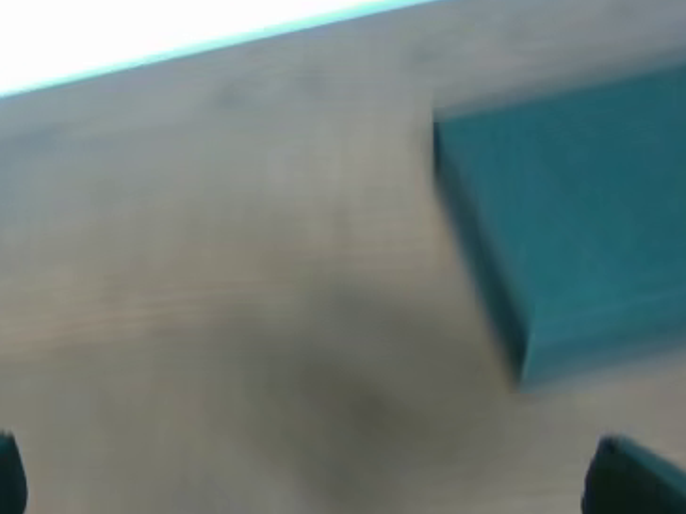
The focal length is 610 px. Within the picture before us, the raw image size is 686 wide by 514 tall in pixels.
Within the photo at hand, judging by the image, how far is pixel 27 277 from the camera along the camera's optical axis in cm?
50.1

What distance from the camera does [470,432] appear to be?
39.2 cm

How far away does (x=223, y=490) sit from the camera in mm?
386

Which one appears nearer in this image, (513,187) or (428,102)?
(513,187)

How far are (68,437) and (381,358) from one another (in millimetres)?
226

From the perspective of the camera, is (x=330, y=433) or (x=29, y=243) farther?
(x=29, y=243)

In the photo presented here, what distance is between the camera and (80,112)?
2.033 ft

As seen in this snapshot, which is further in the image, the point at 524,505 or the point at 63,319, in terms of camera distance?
the point at 63,319

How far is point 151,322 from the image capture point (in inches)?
18.26

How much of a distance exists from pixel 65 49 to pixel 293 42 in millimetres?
249

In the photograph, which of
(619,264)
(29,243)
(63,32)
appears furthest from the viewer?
(63,32)

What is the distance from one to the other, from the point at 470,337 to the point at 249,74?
36.2cm

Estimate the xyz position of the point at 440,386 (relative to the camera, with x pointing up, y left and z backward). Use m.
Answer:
(-0.086, -0.063, -0.411)

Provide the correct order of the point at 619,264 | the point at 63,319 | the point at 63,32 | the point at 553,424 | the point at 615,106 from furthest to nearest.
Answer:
the point at 63,32 > the point at 63,319 > the point at 615,106 > the point at 553,424 > the point at 619,264

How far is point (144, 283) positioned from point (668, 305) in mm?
366

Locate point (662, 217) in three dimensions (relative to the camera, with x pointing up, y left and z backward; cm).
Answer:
(2.3, -18.6, -37.1)

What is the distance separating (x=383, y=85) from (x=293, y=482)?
37.5 centimetres

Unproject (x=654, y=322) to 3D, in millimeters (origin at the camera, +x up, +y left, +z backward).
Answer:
(-37, -176, -359)

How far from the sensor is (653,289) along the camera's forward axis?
346 millimetres

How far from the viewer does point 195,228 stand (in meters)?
0.513

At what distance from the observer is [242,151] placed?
1.835ft

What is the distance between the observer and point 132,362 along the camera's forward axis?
446 millimetres

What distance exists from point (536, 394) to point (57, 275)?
0.383m
